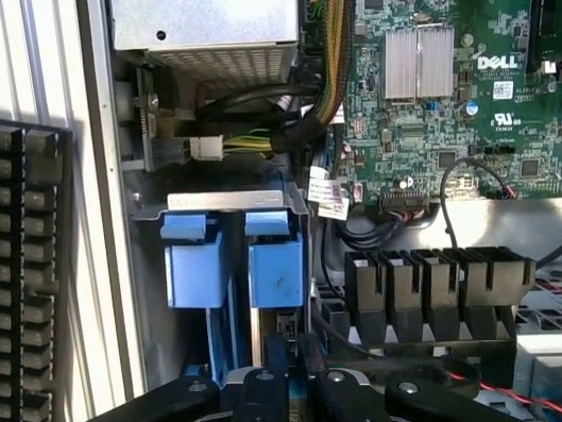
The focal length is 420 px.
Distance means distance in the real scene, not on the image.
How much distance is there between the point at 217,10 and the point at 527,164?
25.5 centimetres

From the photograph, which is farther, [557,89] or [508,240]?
[508,240]

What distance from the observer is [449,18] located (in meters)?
0.281

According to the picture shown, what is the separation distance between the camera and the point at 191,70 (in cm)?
18.7

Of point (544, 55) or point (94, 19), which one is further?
point (544, 55)

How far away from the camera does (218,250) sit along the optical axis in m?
0.165

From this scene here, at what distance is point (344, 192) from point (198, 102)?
124 mm

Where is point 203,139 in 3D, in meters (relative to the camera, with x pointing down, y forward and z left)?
(-0.036, 0.209, 0.039)

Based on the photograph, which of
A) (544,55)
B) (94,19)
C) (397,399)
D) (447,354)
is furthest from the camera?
(544,55)

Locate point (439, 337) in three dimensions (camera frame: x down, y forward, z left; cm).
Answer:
(7.1, 23.6, -8.8)

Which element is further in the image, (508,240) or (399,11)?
(508,240)

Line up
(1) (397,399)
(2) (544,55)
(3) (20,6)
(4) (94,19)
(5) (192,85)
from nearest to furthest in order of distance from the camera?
(1) (397,399), (4) (94,19), (5) (192,85), (2) (544,55), (3) (20,6)

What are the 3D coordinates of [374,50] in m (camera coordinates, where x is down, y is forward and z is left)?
(-0.107, 0.283, -0.062)

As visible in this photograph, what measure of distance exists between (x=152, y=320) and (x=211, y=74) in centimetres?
11.7

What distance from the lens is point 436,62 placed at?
0.276 meters

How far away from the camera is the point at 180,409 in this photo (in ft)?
0.299

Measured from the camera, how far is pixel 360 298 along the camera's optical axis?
0.775 feet

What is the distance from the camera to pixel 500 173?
0.992 feet

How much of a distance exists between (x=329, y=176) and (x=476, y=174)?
0.414 feet

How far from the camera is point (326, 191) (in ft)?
0.785

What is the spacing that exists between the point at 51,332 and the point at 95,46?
0.263 m

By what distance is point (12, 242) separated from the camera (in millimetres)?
289

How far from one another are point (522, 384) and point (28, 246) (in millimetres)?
331
